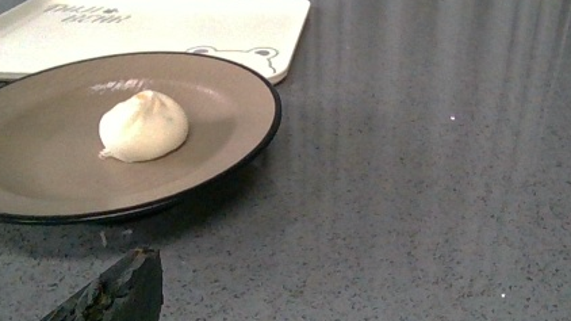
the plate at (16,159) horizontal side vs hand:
Left.
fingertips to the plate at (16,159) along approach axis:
0.223 metres.
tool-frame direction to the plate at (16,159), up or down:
Down.
